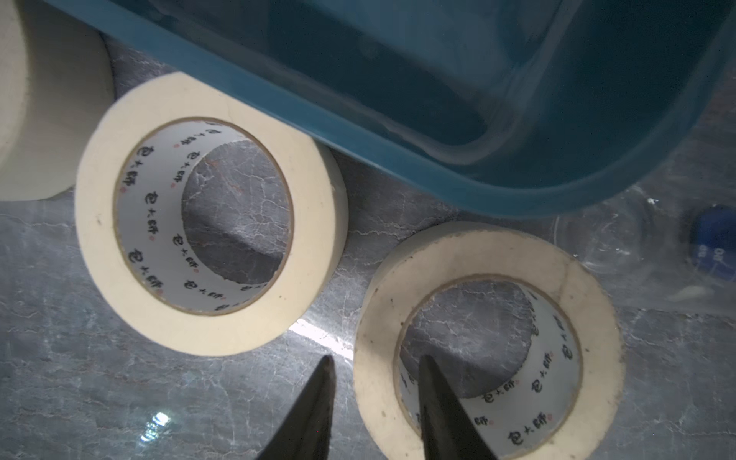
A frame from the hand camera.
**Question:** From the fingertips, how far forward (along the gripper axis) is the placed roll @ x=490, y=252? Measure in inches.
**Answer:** The axial distance from the jaws to the placed roll @ x=490, y=252 is 1.1 inches.

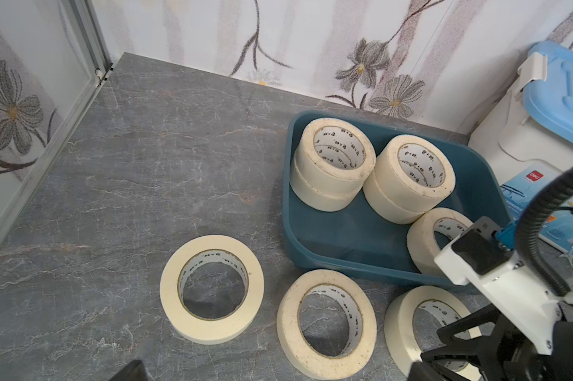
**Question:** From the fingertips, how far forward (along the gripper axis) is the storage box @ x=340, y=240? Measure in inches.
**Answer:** The axial distance from the jaws to the storage box @ x=340, y=240 is 11.4 inches.

